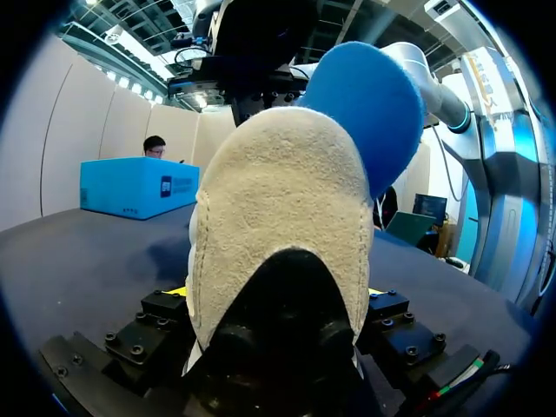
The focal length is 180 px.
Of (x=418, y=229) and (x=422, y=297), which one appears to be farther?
(x=418, y=229)

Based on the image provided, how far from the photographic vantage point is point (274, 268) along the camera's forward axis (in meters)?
0.05

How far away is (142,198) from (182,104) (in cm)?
500.2

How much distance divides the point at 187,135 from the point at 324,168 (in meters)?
2.80

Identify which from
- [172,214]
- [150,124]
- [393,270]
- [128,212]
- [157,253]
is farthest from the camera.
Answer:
[150,124]

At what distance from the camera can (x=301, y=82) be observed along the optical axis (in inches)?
5.01

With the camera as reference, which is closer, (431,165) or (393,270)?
(393,270)

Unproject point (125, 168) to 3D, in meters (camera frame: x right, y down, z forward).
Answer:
(-0.344, -0.099, 0.305)

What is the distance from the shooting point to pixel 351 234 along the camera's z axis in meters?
0.06

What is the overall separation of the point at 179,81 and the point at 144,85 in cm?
552.1

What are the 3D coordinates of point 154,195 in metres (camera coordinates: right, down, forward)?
(-0.293, -0.042, 0.369)

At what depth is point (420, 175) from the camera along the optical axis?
2138 mm

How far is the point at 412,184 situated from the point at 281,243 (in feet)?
9.41

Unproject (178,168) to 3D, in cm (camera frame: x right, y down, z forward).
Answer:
(-29.3, -13.3, 48.3)

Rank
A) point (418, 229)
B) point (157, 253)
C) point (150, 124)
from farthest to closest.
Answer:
point (150, 124)
point (418, 229)
point (157, 253)

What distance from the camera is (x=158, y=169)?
371mm

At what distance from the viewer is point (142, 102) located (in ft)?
4.95

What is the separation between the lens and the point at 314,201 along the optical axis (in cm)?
5.5

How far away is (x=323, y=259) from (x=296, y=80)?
0.476 ft

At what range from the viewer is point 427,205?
1833mm

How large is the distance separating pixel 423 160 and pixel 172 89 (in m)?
3.23

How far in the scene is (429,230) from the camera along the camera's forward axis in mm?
1770

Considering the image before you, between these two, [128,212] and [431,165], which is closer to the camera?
[128,212]
